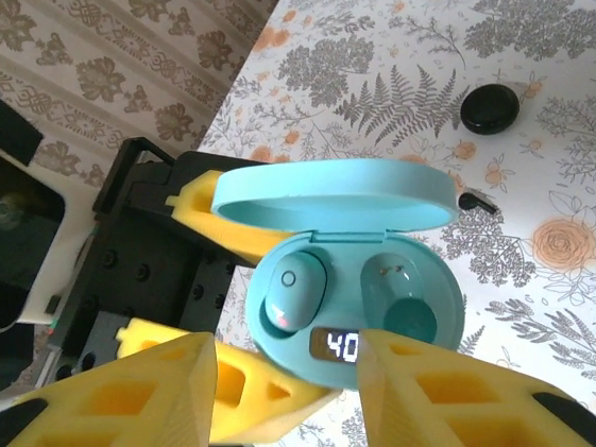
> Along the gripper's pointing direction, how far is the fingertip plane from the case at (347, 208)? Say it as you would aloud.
twenty-three millimetres
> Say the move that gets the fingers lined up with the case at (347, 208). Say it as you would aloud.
right by sixteen millimetres and up by twenty-four millimetres
